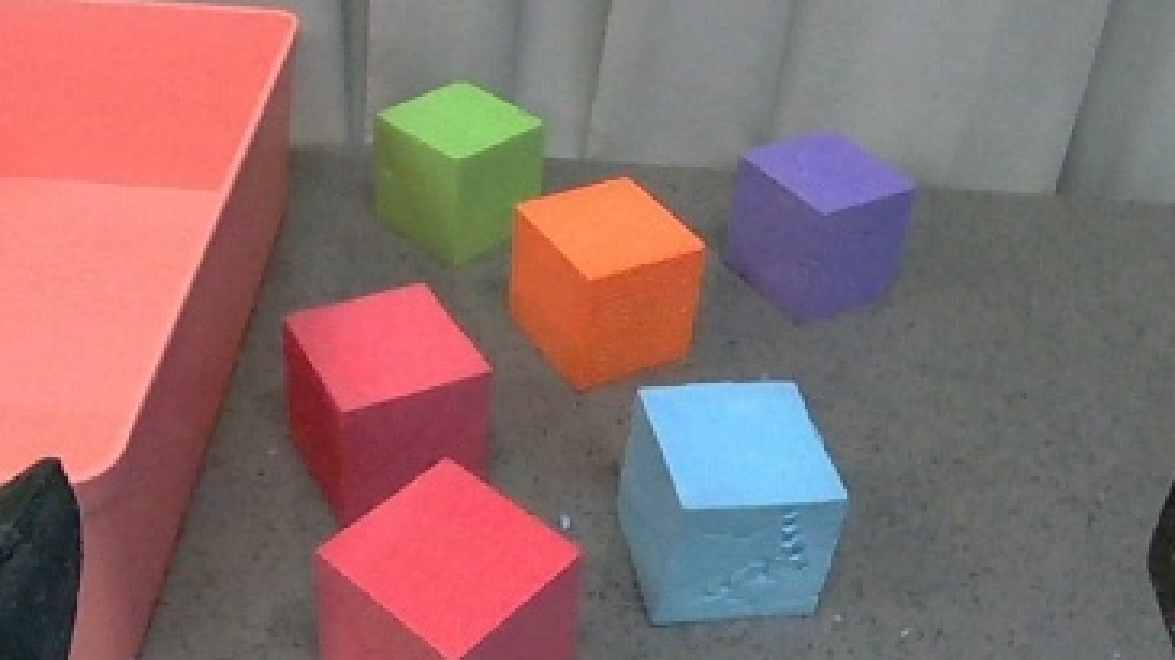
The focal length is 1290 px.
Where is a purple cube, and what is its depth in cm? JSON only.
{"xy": [822, 210], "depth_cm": 57.8}
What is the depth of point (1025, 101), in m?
0.698
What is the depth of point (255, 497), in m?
0.490
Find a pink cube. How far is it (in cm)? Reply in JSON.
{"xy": [449, 594], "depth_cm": 38.1}
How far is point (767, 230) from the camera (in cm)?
61.3
